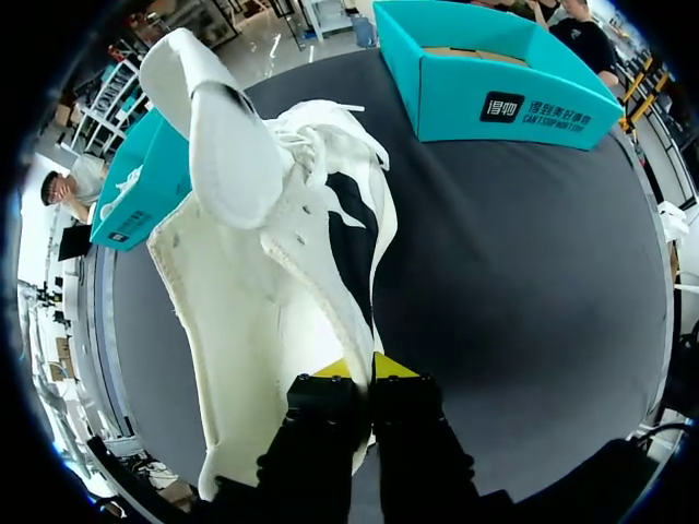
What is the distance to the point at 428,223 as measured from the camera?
0.844 feet

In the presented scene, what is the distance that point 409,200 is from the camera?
264 mm

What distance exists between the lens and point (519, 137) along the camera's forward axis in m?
0.24

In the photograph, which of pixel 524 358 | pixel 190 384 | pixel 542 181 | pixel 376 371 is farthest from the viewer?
pixel 190 384

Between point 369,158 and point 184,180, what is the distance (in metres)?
0.37

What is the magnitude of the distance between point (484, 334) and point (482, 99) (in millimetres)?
275

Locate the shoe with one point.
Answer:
(273, 250)

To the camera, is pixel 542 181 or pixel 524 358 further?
pixel 542 181

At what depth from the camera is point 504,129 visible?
0.767 feet

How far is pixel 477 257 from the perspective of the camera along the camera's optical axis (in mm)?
243

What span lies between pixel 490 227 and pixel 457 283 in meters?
0.08

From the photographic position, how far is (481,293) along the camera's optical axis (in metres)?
0.24

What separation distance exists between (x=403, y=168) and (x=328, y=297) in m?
0.24

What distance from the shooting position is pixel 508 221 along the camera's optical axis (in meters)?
0.24

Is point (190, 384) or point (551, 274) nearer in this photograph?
point (551, 274)

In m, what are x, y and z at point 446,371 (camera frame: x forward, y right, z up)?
(0.229, 0.089, -0.116)

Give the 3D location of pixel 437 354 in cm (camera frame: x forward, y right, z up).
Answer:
(23.4, 7.8, -9.5)

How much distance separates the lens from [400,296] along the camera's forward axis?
0.819ft
